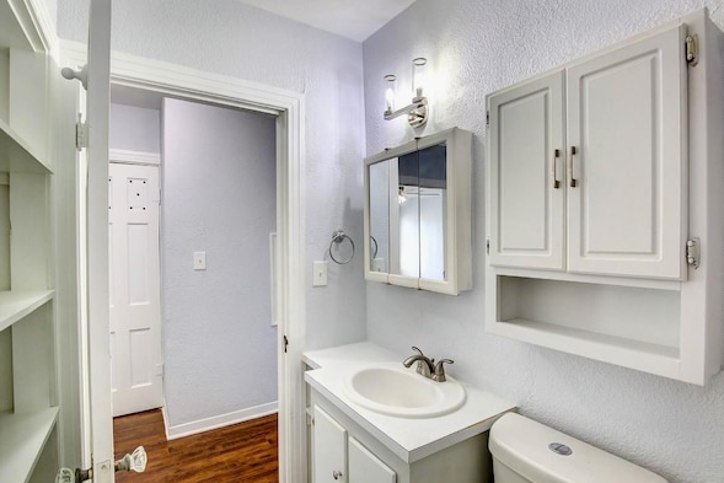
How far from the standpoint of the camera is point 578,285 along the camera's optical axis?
1.10 m

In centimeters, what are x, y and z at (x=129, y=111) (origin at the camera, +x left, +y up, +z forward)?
(177, 99, 280)

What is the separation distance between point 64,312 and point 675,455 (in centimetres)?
172

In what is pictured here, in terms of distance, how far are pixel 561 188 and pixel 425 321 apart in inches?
33.4

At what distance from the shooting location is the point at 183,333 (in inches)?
99.7

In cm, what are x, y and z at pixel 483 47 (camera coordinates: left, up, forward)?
(-45, 72, 138)

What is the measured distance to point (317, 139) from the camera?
185 centimetres

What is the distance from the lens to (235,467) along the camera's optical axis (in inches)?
85.6

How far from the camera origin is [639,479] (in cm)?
90

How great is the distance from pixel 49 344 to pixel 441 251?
1301 mm

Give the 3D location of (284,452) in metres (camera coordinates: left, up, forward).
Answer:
(0.38, -1.04, 1.82)

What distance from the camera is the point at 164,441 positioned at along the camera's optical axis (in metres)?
2.46

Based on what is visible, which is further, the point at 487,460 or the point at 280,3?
the point at 280,3

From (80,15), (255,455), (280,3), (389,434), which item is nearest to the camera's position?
(389,434)

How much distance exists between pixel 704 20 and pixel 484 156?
25.2 inches

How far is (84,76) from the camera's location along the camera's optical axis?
2.82 feet

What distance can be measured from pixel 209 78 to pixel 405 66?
0.88 meters

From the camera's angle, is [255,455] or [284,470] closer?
[284,470]

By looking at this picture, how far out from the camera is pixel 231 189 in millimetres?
2722

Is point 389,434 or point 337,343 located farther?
point 337,343

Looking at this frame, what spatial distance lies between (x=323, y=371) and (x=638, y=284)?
1.14 metres

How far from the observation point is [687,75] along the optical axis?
2.56 ft

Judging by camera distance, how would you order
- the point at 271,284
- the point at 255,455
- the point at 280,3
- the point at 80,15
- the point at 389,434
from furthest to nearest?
the point at 271,284, the point at 255,455, the point at 280,3, the point at 80,15, the point at 389,434
